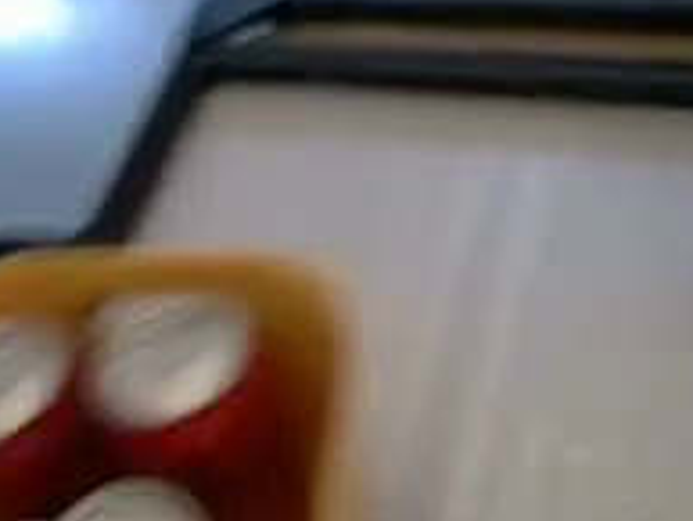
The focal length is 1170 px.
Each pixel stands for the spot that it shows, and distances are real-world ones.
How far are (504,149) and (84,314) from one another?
26.0 centimetres

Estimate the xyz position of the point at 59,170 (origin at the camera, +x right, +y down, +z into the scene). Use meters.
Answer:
(-0.522, -0.162, 2.077)

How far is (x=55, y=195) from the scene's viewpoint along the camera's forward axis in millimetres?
2034

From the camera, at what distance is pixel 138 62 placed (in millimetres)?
2238

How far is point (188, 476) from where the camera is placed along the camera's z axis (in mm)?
397

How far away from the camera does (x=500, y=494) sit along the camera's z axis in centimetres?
49.5

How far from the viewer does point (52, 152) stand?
2.118 metres

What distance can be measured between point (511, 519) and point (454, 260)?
145 millimetres

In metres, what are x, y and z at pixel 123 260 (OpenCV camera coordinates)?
(-0.088, 0.000, 0.452)

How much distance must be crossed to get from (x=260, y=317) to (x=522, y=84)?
262 millimetres

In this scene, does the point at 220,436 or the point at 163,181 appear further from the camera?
the point at 163,181

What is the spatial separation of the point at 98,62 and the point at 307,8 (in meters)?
1.618

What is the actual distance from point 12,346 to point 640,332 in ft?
0.916

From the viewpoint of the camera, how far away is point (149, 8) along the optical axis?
2.341m

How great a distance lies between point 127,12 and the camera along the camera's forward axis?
2347 mm

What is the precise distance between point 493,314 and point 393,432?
7.8cm

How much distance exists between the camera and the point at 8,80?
227.9 centimetres

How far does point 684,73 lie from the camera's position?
627 millimetres

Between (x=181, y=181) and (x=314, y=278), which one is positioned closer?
(x=314, y=278)

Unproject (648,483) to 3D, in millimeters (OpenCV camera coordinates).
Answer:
(121, 92, 487)
